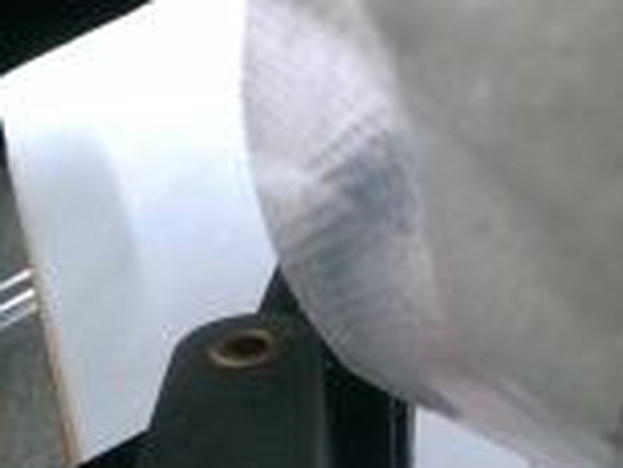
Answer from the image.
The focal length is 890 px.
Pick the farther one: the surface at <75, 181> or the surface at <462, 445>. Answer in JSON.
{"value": "surface at <75, 181>"}
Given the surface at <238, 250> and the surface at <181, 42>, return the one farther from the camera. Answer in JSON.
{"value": "surface at <181, 42>"}
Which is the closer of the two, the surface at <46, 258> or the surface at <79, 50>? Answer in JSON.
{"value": "surface at <46, 258>"}
